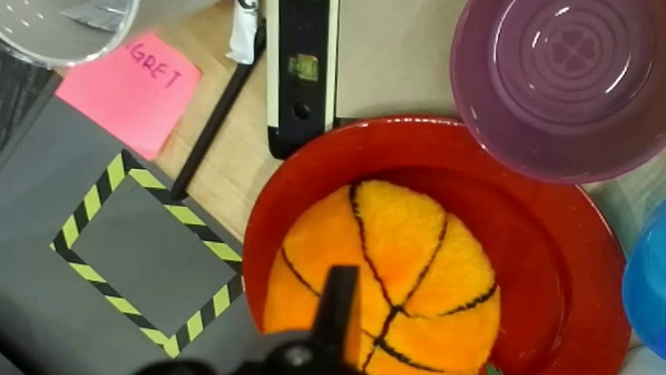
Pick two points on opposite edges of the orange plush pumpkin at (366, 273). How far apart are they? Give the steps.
Real span ≈ 13.7 cm
Opposite edges: (286, 235), (497, 336)
Span in pixels = √((497 - 286)² + (336 - 235)²) = 234 px
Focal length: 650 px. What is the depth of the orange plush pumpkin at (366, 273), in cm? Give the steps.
Distance = focal length · real span / span in pixels = 650 · 13.7 / 234 = 38.1 cm
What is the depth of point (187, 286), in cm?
189.3
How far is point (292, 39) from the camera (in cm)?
38.0
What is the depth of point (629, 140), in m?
0.341
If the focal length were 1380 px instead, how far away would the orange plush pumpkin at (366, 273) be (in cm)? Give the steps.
Distance = focal length · real span / span in pixels = 1380 · 13.7 / 234 = 80.8 cm
